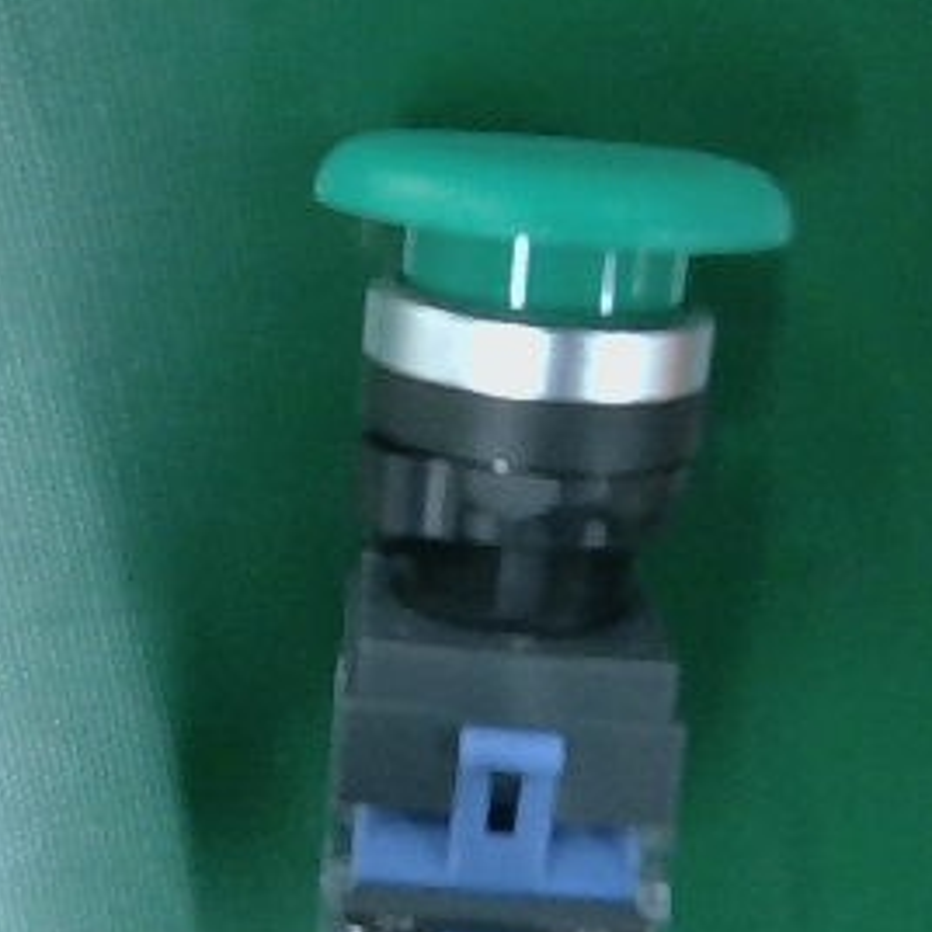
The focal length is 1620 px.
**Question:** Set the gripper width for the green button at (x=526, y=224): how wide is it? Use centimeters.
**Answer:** The green button at (x=526, y=224): about 1.5 cm.

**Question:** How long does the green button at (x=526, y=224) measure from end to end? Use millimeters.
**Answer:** 37 mm end to end.

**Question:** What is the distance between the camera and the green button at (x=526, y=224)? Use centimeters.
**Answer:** 12.9 cm.

